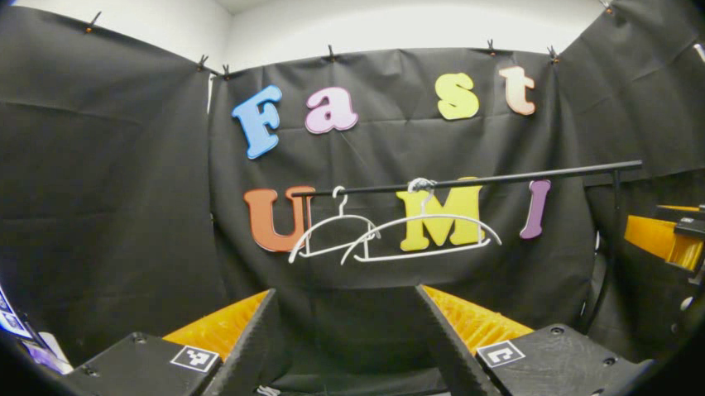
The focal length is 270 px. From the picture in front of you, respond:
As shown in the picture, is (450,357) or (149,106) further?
(149,106)

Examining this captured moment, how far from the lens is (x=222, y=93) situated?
2.912 feet

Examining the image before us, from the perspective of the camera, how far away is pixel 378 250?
830 millimetres

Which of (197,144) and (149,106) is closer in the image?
(149,106)

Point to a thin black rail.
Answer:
(521, 177)

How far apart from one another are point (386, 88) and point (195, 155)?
2.569 feet

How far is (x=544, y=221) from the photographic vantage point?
0.73 metres

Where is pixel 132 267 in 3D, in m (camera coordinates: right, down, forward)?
(-0.707, 0.278, 0.612)

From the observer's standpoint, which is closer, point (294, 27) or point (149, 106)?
point (149, 106)

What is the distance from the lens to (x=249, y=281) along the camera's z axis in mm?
913

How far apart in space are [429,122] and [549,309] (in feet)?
3.00

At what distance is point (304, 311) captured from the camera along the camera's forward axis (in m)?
0.86

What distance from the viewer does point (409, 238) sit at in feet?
2.65

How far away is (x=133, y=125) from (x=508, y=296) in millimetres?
1434

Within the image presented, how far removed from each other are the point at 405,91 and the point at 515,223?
24.93 inches

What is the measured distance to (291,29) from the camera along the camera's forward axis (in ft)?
3.41

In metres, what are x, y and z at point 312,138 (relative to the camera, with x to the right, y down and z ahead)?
(-0.137, -0.230, 0.875)

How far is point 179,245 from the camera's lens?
80.6cm
